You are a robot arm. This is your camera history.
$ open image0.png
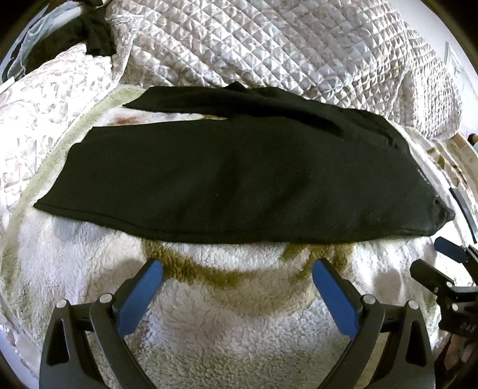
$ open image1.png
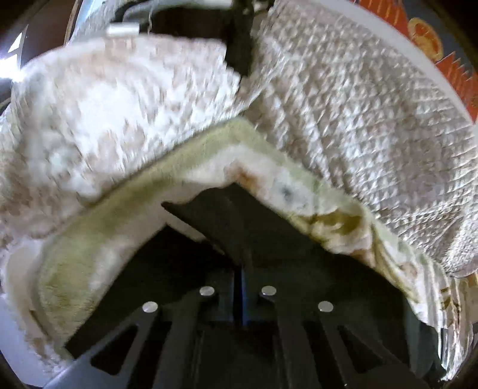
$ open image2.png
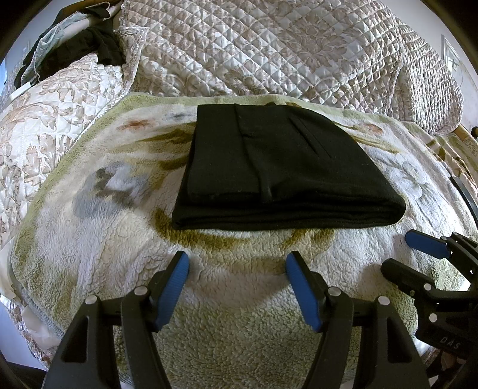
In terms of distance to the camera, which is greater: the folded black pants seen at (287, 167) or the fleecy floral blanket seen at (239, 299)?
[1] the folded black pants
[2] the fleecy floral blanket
[1]
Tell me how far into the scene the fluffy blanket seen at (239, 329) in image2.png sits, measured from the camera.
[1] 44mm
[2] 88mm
[2]
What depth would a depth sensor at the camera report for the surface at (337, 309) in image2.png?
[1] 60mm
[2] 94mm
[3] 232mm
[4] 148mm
[1]
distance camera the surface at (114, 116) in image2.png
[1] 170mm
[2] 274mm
[2]
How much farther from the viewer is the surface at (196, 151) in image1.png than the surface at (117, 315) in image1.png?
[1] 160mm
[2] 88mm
[1]
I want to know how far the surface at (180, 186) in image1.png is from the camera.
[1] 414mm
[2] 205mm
[2]
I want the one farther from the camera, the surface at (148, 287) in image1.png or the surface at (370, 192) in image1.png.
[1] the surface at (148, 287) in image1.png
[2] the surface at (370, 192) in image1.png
[2]
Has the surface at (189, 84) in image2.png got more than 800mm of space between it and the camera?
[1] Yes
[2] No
[2]
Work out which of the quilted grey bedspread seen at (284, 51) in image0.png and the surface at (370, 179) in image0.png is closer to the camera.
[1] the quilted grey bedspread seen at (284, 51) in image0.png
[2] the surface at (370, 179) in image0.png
[2]
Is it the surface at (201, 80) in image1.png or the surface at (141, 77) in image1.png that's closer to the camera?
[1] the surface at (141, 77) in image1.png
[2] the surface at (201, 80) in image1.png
[1]
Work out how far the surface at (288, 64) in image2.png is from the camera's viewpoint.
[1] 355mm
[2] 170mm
[1]
